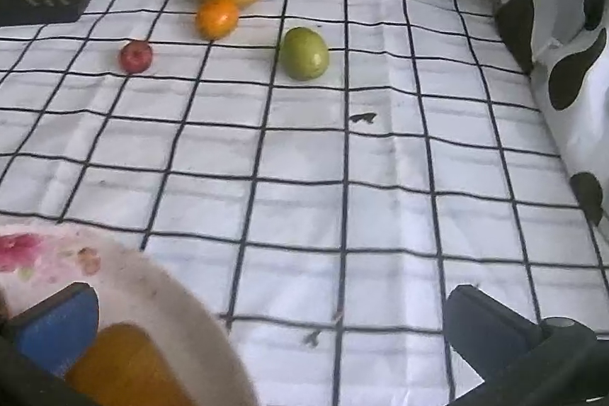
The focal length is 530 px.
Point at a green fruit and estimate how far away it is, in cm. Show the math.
Position in the image: (302, 49)
Opposite edges: (304, 27), (304, 80)
Size in the image = 80 - 27 = 53 px
Real size ≈ 3.4 cm
Distance from the camera = focal length * real size / size in the image = 530 * 3.4 / 53 = 34.0 cm
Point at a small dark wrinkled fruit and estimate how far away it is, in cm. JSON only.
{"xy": [137, 55], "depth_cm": 33.2}
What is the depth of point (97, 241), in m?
0.211
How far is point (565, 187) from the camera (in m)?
0.273
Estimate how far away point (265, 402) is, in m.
0.194
